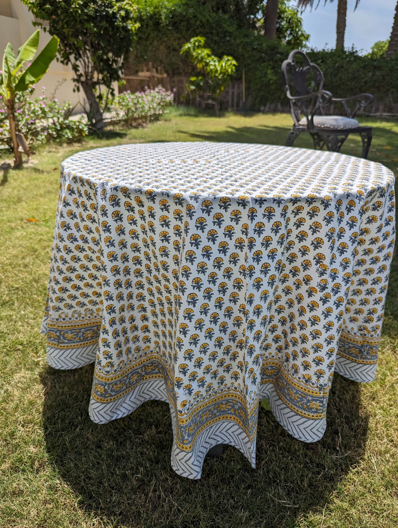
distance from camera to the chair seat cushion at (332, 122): 10.8 feet
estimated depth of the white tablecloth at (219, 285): 4.3 feet
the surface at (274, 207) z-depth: 4.2 feet
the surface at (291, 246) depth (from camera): 4.4 feet
